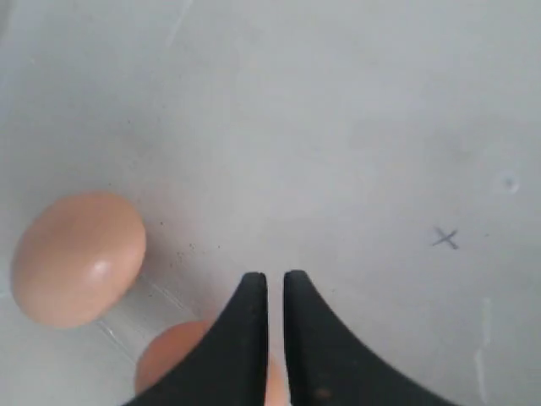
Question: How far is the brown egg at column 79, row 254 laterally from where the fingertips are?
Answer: left by 7 cm

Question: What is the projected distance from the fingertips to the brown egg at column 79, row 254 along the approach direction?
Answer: approximately 3 cm

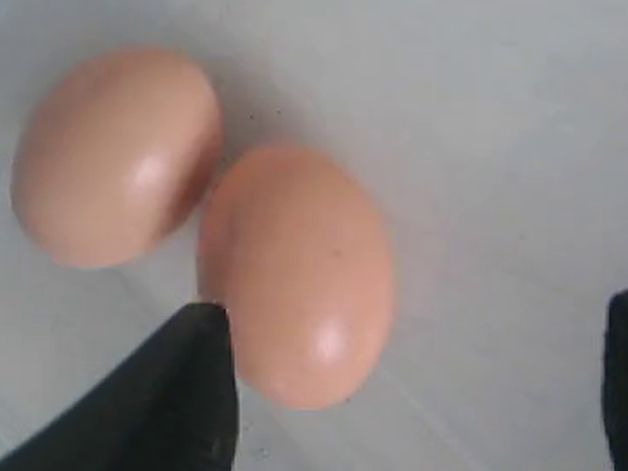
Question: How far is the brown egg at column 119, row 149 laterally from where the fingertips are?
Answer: left by 6 cm

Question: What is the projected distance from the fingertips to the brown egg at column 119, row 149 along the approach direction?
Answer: approximately 7 cm

